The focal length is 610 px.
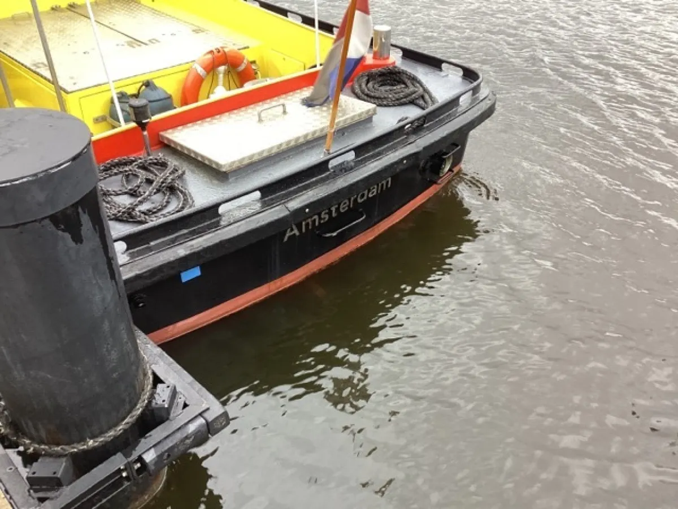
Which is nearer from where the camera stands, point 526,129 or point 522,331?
point 522,331

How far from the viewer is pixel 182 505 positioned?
10.9 ft

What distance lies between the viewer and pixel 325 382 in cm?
404

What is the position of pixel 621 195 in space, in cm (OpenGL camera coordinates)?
(271, 56, -588)

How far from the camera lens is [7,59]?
5102 millimetres

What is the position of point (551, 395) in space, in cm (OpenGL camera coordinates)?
(137, -91, -398)

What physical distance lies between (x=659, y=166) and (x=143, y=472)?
230 inches

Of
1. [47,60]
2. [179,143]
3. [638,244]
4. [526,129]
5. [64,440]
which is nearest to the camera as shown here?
[64,440]

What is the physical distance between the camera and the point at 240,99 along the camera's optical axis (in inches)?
181

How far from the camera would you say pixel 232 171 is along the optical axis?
402 centimetres

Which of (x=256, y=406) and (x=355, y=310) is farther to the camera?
(x=355, y=310)

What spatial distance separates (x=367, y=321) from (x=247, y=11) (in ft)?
11.2

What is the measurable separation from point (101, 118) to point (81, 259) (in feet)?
9.78

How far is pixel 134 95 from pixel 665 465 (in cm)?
447

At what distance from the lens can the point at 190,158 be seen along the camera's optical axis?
13.9 ft

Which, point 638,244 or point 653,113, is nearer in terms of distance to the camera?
point 638,244

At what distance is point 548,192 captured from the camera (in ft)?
19.6

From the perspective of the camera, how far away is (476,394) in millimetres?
3967

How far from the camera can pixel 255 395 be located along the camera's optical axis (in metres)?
3.93

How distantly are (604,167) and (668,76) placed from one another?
283 centimetres

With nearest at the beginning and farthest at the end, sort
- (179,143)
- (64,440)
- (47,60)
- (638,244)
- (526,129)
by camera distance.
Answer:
(64,440), (47,60), (179,143), (638,244), (526,129)

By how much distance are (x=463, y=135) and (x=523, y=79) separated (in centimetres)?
339

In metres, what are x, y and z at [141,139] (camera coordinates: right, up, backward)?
(-1.36, 0.79, -4.23)
